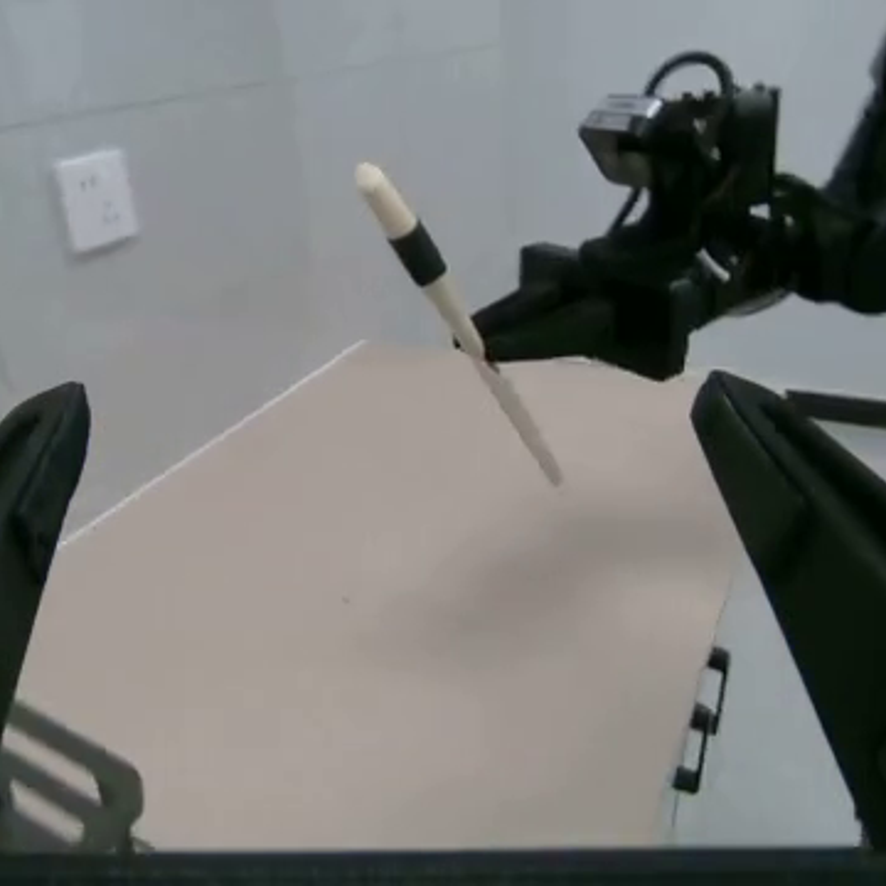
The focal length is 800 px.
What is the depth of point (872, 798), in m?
0.088
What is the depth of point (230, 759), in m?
0.534
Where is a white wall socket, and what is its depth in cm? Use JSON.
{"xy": [92, 175], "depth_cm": 77.2}
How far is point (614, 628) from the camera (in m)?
0.610
